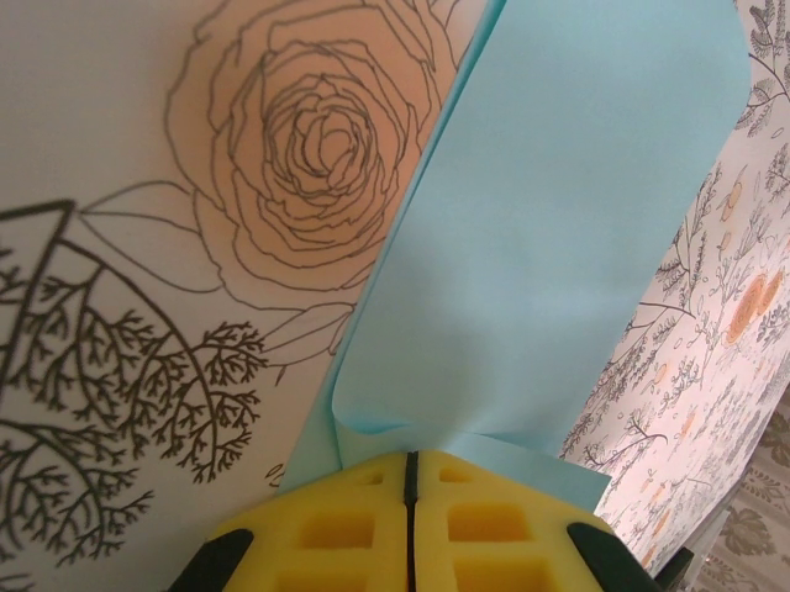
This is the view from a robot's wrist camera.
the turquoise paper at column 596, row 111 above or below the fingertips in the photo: above
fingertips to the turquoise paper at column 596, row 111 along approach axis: 1 inch
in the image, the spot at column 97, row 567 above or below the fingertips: below
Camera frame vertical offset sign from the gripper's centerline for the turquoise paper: up
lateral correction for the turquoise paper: right
